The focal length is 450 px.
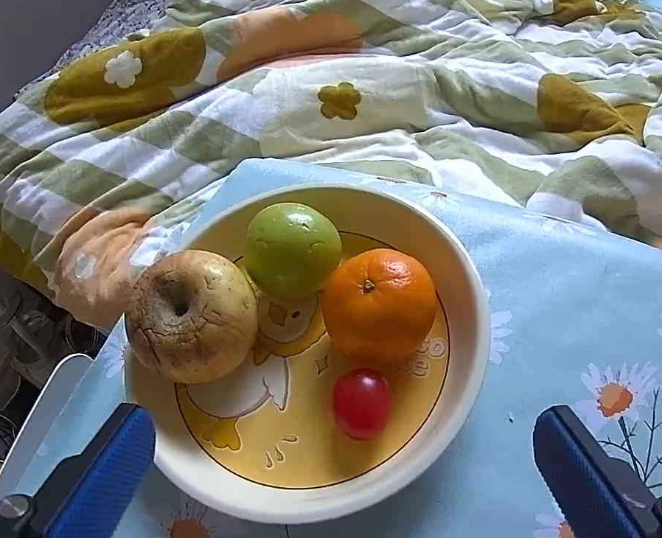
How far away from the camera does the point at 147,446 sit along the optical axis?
107mm

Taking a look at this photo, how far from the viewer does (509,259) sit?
0.876 ft

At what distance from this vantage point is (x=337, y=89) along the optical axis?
2.152 ft

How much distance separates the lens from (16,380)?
114.4cm

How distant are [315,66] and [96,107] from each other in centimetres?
42.4

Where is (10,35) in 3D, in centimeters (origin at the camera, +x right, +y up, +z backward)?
(-83.5, 61.6, -84.2)

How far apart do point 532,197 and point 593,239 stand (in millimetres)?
197

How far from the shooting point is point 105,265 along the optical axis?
2.038 ft

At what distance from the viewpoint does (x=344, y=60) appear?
678mm

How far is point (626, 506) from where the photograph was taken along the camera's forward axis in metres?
0.064

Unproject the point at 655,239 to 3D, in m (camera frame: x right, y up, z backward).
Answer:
(0.379, 0.038, -0.430)

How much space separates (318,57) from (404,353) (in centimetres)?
64.3

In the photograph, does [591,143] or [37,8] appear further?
[37,8]

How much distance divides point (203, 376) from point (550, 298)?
20.0cm

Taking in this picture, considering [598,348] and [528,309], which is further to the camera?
[528,309]

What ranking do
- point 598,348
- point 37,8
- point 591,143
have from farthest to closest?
point 37,8 → point 591,143 → point 598,348

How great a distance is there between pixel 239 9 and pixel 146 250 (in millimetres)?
588

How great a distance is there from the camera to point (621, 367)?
8.30 inches

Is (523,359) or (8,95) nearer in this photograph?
(523,359)

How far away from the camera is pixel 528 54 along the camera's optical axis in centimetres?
61.5

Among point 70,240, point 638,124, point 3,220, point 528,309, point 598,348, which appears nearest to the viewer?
point 598,348

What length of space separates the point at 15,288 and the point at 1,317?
0.413 feet

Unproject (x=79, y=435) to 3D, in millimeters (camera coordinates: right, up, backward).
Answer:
(-167, -109, -252)
